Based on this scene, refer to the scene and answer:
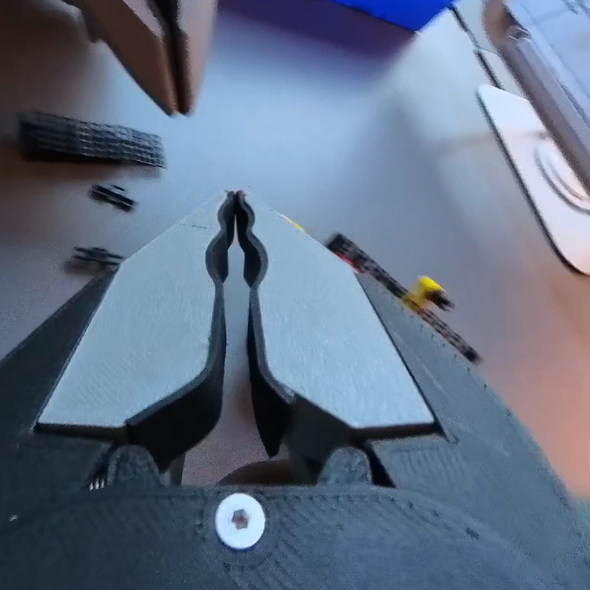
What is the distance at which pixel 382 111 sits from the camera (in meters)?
0.34

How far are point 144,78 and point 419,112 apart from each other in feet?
1.03

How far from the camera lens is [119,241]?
183 mm

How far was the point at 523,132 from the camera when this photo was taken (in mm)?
467

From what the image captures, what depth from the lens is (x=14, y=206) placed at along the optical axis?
6.33 inches

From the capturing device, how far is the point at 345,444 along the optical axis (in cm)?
7.0

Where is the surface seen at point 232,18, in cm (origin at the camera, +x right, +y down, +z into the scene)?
(-4.7, -20.8, 28.2)

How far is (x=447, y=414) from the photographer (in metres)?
0.07

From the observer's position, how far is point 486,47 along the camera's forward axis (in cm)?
53.0

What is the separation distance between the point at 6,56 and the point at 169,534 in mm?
234

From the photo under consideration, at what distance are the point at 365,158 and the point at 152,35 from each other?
0.21m

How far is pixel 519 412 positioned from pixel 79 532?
0.30 metres

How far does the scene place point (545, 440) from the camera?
30.1 centimetres

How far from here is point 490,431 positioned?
73 millimetres

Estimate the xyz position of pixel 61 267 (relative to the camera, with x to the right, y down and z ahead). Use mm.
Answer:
(-99, -12, 165)

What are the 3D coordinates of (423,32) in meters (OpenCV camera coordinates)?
(0.142, -0.293, 0.448)

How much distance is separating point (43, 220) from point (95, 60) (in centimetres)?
10.7
